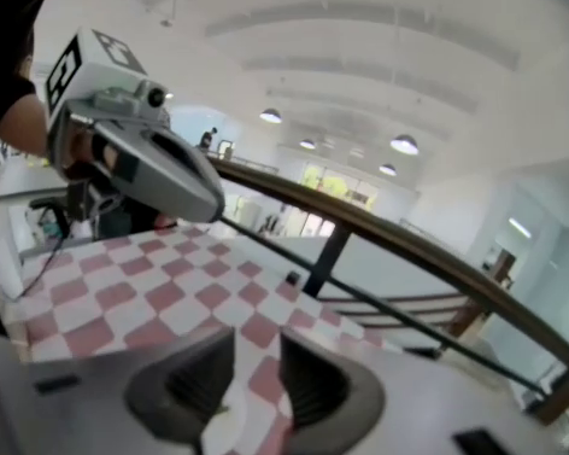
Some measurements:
- Figure out the depth difference between the spot at column 379, row 114 and the closer spot at column 164, row 206
- Approx. 407.7 cm
- Figure out the depth difference between the spot at column 321, row 93 and the closer spot at column 330, row 202
- Approx. 383.7 cm
- Figure out the depth difference between the spot at column 246, row 308 and the closer spot at column 171, row 175
- Approx. 29.2 cm
- The spot at column 124, row 127 — depth?
- Approx. 9.9 cm
- How far does the spot at column 171, row 175 sit from the spot at column 124, row 127?
- Approx. 6.5 cm
- What is the true 3D distance from the spot at column 246, row 308 to the spot at column 164, row 206?
- Approx. 35.3 cm
- Length of the straight line joining the spot at column 330, row 202 and the spot at column 321, row 93?
- Approx. 528.0 cm
